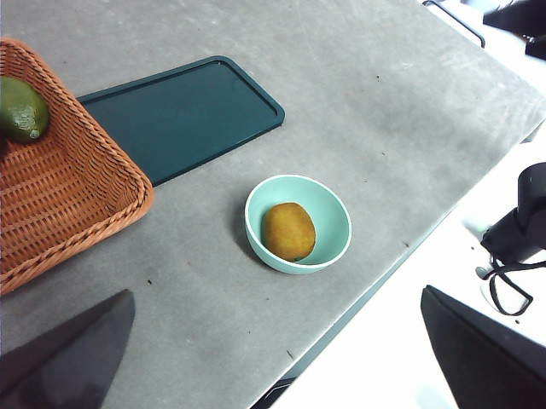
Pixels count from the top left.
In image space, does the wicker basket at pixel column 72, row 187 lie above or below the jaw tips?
above
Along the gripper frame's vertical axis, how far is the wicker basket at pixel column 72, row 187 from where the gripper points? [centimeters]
down: 6
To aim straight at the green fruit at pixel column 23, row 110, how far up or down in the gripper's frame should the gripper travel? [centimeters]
up: 2
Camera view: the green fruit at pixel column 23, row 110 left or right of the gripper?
left
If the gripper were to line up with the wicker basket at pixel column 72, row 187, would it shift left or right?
left
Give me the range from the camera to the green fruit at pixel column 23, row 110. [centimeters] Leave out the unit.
40
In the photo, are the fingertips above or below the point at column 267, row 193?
below
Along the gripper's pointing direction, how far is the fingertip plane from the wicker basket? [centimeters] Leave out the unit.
29
